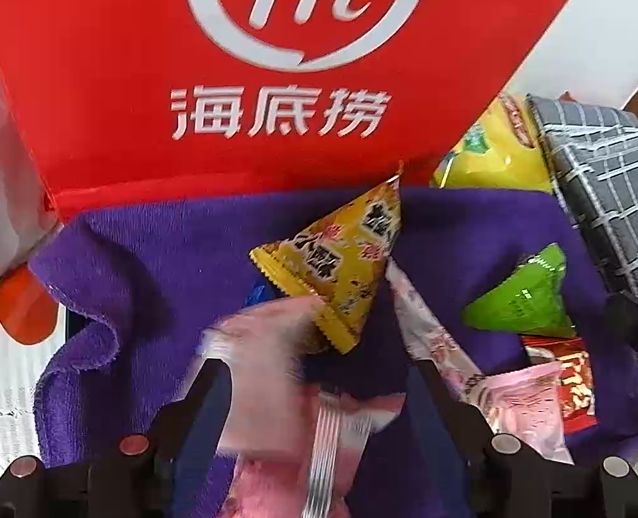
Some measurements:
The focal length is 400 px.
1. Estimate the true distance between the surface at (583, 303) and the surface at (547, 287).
About 77 mm apart.
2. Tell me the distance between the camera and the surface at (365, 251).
That's 186 mm.
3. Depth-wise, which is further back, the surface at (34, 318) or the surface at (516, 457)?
My answer is the surface at (34, 318).
